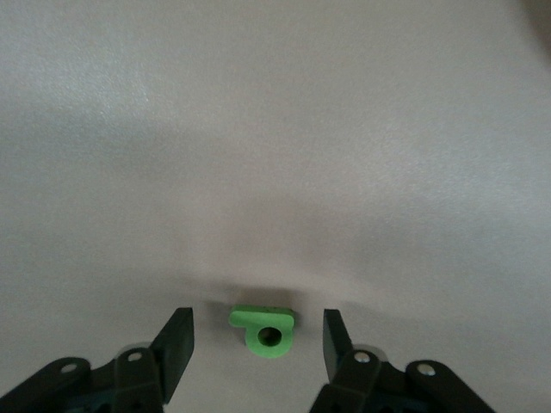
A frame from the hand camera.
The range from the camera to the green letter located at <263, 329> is 169 millimeters.
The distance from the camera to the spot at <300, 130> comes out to 157 millimeters.
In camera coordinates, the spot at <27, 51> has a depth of 148 millimeters.
